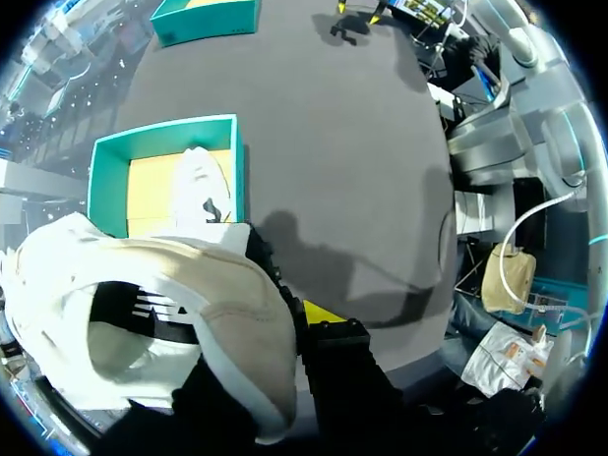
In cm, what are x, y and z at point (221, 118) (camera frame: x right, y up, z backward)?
(-12.5, 17.0, -27.2)

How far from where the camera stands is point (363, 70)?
0.469 metres

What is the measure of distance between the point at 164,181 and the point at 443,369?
9.358 ft

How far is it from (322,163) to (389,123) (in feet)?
0.792

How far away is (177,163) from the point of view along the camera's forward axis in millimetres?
379

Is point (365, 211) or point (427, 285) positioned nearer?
point (365, 211)

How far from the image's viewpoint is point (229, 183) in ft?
1.310

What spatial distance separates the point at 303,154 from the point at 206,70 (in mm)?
361

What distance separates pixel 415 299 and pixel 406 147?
0.419 meters

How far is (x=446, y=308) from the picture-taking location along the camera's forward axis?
1.747ft

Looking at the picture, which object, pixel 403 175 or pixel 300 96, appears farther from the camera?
pixel 403 175

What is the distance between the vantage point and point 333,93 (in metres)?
0.450

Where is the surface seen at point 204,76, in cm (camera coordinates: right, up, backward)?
(-25.2, 39.2, -38.3)

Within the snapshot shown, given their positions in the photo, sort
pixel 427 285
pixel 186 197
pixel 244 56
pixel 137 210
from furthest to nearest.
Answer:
pixel 427 285, pixel 244 56, pixel 137 210, pixel 186 197

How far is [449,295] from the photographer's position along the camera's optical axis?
20.99 inches

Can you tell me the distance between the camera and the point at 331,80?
0.450 metres

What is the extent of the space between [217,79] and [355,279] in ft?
1.972

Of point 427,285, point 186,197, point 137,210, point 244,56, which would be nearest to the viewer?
point 186,197

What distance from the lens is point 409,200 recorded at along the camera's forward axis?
1.613ft

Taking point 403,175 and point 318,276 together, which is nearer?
point 318,276

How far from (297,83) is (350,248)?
0.427 metres

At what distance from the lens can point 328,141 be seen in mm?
448

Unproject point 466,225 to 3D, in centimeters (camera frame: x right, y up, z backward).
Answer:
(82.6, 1.0, -81.7)
